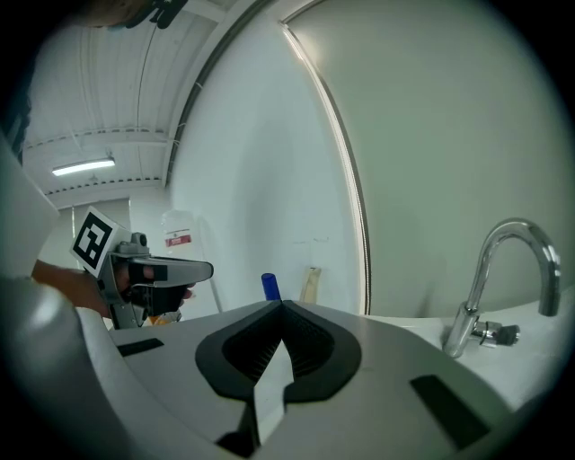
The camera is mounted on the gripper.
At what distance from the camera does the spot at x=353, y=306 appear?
30.5 centimeters.
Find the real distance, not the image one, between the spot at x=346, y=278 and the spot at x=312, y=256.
10.4 centimeters.
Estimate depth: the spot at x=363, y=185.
36.7 centimeters.
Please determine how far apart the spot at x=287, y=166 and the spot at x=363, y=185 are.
23.3 centimeters.
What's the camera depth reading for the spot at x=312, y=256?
35.8 centimeters.
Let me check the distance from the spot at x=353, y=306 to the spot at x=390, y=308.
17.6 centimeters.
